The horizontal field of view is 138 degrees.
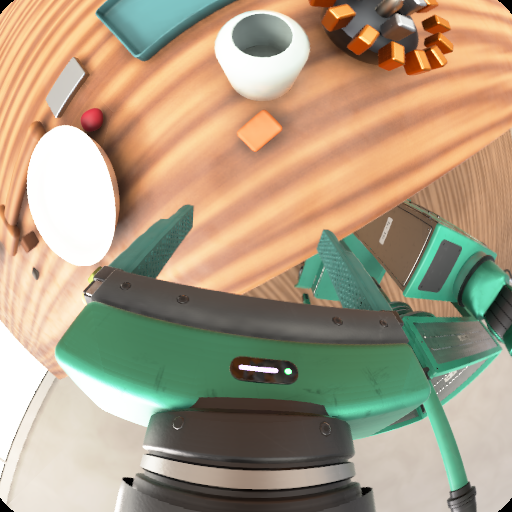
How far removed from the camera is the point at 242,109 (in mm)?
181

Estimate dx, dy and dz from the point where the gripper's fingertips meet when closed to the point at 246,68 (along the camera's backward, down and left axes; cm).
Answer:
(10.3, -9.8, 0.8)

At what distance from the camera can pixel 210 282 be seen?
0.947 feet

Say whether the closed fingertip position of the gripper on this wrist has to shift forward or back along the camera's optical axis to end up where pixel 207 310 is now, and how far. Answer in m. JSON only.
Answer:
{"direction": "back", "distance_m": 0.137}

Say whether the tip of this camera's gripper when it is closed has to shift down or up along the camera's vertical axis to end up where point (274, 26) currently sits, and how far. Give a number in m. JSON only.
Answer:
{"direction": "up", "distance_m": 0.162}

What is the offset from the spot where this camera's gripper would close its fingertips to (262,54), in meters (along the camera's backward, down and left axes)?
(0.061, -0.175, -0.005)

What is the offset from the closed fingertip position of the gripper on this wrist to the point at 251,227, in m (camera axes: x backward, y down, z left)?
(-0.041, -0.005, 0.007)

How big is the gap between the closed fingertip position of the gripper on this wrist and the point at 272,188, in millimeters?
52

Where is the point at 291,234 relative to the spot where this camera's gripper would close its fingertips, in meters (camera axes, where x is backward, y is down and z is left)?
(-0.044, 0.002, -0.041)

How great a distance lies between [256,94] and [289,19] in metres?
0.078

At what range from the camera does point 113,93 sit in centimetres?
16.0

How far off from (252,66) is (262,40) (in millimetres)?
88

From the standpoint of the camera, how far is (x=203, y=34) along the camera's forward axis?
0.133 m

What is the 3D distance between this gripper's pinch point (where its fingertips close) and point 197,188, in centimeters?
8.5

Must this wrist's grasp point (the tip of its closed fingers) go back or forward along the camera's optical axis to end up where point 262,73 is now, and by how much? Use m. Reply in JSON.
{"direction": "back", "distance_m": 0.100}

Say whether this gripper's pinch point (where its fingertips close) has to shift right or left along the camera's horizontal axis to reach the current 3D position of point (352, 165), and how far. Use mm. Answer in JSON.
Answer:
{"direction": "right", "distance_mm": 106}

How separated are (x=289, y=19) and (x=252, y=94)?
8.1cm

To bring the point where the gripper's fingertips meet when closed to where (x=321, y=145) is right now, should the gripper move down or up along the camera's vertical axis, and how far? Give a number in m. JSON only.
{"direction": "up", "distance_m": 0.089}

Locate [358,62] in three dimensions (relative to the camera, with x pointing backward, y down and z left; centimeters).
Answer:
(-14.3, -21.1, -11.2)

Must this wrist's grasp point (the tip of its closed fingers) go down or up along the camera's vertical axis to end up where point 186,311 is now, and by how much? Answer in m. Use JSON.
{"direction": "down", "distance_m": 0.047}
